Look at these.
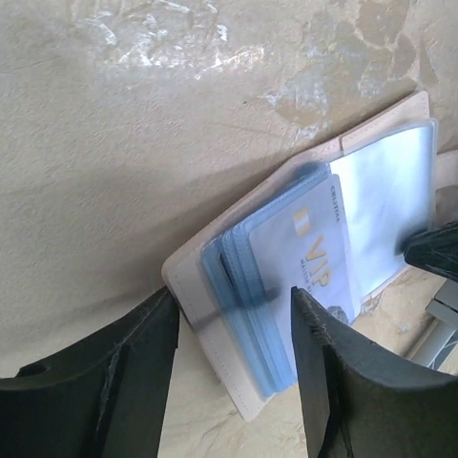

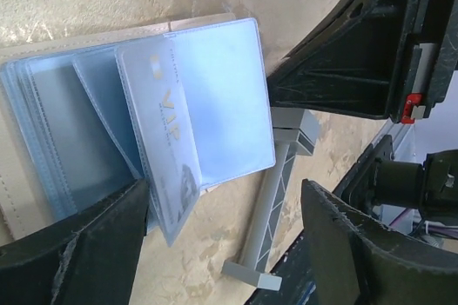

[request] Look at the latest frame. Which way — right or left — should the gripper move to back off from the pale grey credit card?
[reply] right
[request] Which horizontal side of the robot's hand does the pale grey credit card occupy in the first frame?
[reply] right
